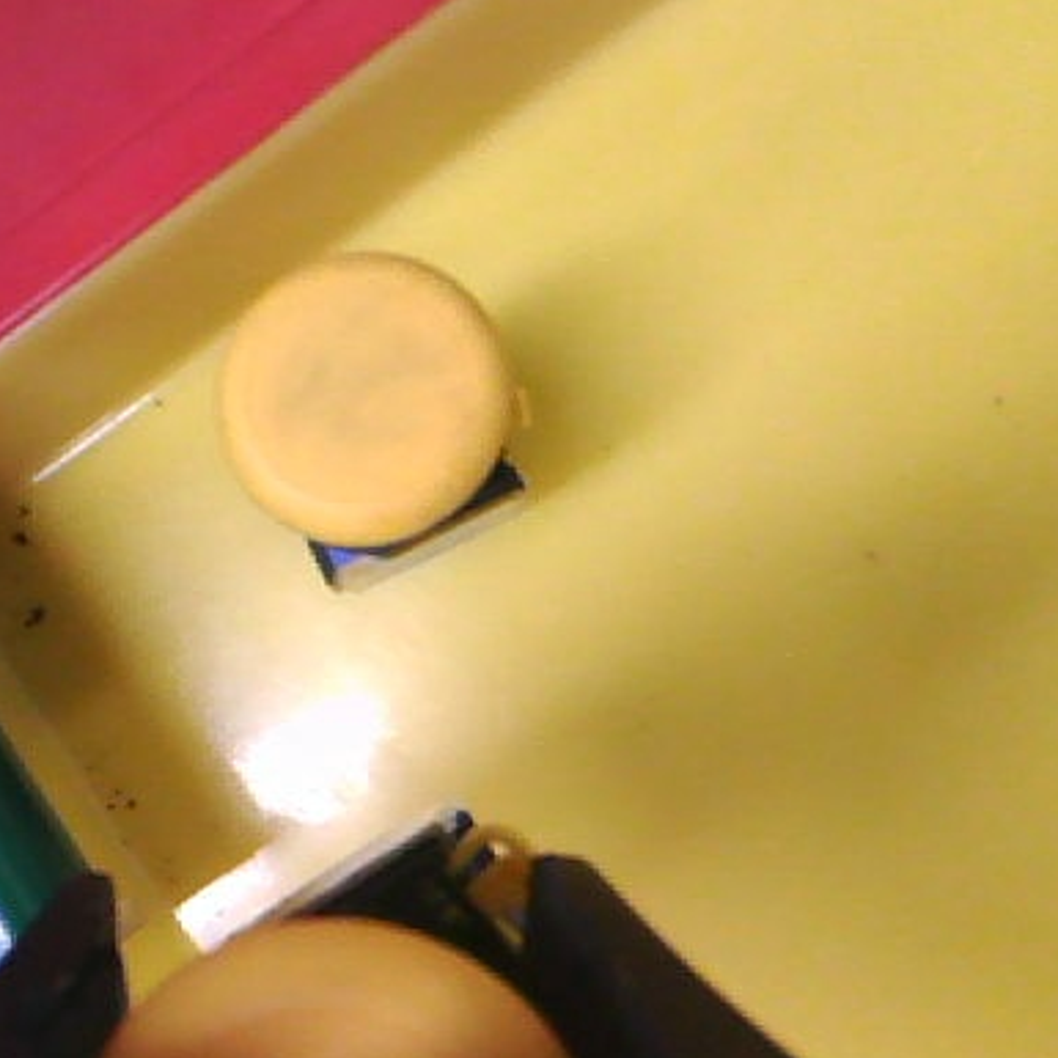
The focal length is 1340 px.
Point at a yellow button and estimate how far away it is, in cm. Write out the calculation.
Position in the image: (364, 375)
Edge pixels: (235, 464), (493, 334)
Apparent span = √((493 − 235)² + (464 − 334)²) = 289 px
Physical span ≈ 3.6 cm
Distance = focal length × physical span ÷ apparent span = 1340 × 3.6 ÷ 289 = 16.7 cm
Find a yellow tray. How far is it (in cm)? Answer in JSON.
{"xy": [823, 647], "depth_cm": 22.3}
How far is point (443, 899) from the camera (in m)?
0.11
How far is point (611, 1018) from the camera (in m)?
0.09
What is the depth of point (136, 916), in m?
0.23
